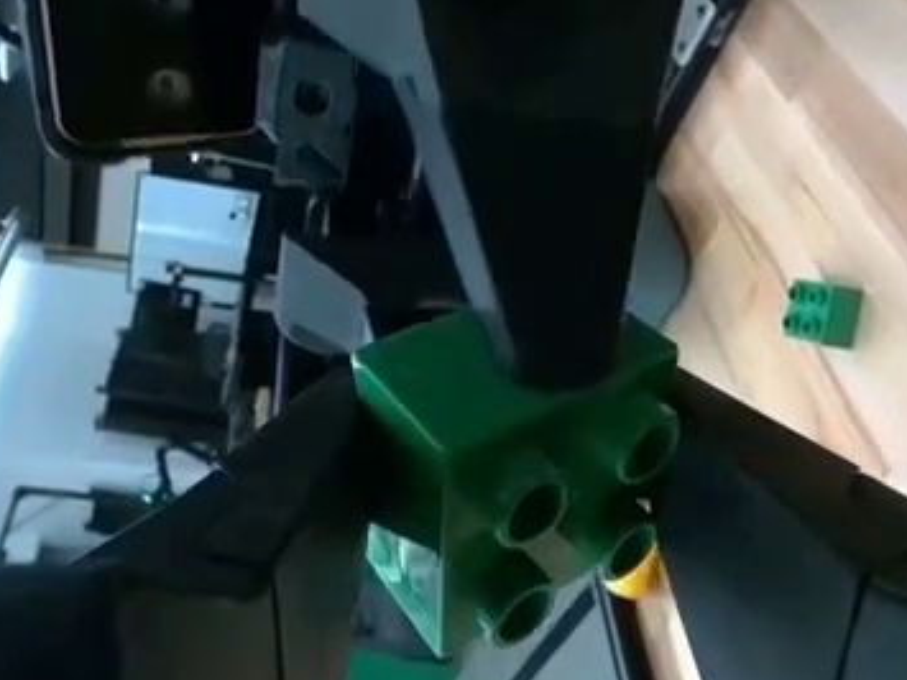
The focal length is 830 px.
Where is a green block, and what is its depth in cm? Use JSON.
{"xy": [519, 463], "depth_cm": 8.4}
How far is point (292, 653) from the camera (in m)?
0.061
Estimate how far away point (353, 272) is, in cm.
15.5
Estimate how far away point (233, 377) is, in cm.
461.2
